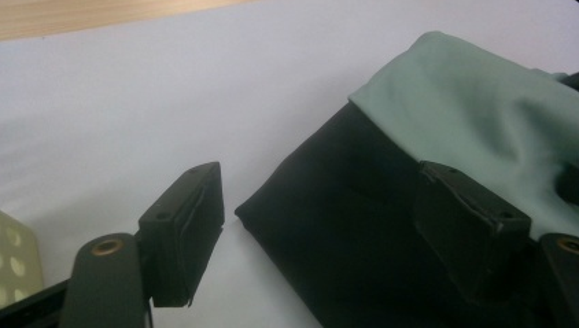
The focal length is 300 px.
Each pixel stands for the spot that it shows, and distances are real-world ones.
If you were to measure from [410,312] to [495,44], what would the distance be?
30.8 centimetres

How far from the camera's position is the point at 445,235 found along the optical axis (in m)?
0.079

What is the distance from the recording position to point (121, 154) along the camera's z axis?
190 millimetres

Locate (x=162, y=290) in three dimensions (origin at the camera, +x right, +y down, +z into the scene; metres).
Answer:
(-0.030, 0.030, 0.069)

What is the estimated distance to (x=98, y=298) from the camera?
5.2 cm

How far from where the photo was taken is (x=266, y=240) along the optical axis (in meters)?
0.168

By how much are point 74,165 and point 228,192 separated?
0.096 meters

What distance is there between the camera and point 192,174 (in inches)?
3.59

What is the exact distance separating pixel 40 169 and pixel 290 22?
9.00 inches

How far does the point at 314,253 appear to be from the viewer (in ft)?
0.526

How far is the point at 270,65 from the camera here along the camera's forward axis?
250 millimetres

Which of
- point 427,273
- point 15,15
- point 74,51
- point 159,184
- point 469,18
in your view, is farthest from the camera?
point 469,18

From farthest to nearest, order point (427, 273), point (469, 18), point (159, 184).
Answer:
point (469, 18)
point (159, 184)
point (427, 273)

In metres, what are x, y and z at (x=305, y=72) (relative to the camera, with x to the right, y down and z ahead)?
(0.013, -0.078, 0.251)

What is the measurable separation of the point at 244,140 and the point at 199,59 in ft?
0.282

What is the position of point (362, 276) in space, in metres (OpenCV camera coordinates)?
(0.038, 0.059, 0.154)

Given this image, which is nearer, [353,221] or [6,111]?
[353,221]

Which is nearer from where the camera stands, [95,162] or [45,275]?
[45,275]

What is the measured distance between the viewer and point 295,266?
161 mm

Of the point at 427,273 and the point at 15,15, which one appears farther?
the point at 15,15

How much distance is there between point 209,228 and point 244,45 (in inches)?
8.15

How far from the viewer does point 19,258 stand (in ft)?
0.444

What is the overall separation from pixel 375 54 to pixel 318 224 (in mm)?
189
